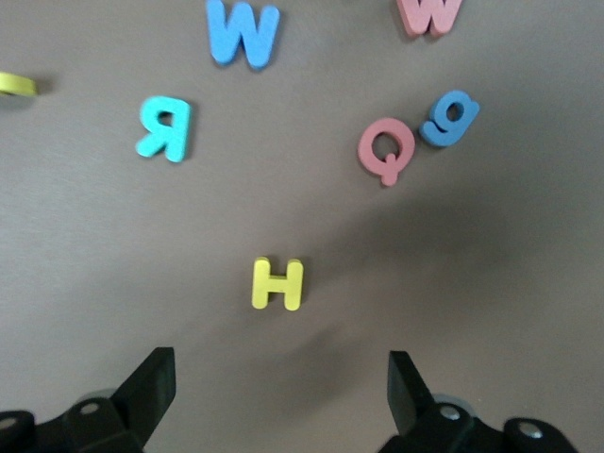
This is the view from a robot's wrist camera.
**Question:** Distance from camera to the spot at pixel (x=115, y=434): does it exceed 200 millimetres? Reply YES or NO.
**Answer:** NO.

**Question:** please estimate depth for the spot at pixel (x=347, y=145)
Use millimetres. Reply in plain English.
**Answer:** Roughly 217 millimetres from the viewpoint.

**Question:** If I'm looking through this camera, how far away is the spot at pixel (x=108, y=309) in millimetres? Reply in plain English.
**Answer:** It's roughly 226 millimetres from the lens.

**Question:** Quick sanity check: the spot at pixel (x=475, y=229) more than 400 millimetres out from the camera? Reply YES or NO.
**Answer:** NO.

**Question:** How far are the spot at pixel (x=82, y=118) and the spot at pixel (x=108, y=309) from each other in millimetres? Reply in plain English.
**Answer:** The distance is about 114 millimetres.

**Question:** How far is the spot at pixel (x=115, y=434) to the spot at pixel (x=387, y=18) in millimetres? Reply in plain English.
**Answer:** Best guess: 225 millimetres.

**Question:** So how far away from us is the spot at pixel (x=82, y=118) in this picture in millimetres? Reply in plain English.
**Answer:** I'd estimate 203 millimetres.

